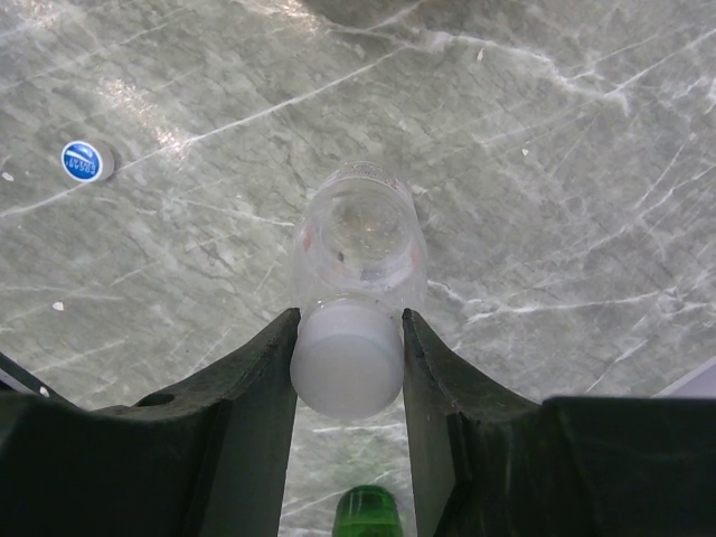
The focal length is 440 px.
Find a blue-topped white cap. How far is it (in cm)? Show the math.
Pixel: (87, 161)
Opposite edges: (87, 141), (87, 181)
Apparent size = 181 − 141 = 40 px
Real size ≈ 2.8 cm
Distance from the camera = focal length × real size ÷ apparent size = 440 × 2.8 ÷ 40 = 30.8 cm
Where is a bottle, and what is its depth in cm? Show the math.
Pixel: (366, 514)
Opposite edges: (337, 511), (396, 511)
Apparent size = 396 − 337 = 59 px
Real size ≈ 5.7 cm
Distance from the camera = focal length × real size ÷ apparent size = 440 × 5.7 ÷ 59 = 42.5 cm
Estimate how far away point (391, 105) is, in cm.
31.6
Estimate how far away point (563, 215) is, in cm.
34.6
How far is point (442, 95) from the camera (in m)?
0.315
